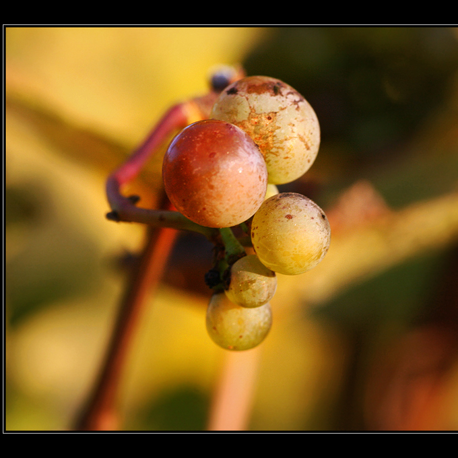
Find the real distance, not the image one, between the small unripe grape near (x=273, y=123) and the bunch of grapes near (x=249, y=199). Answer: Approx. 0.015 meters.
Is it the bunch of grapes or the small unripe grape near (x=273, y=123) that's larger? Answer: The bunch of grapes.
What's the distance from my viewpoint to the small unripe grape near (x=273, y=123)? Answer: Approx. 0.090 meters.
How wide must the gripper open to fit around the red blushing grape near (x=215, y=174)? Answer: Approx. 0.015 meters.
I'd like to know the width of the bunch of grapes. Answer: Approx. 0.022 meters.
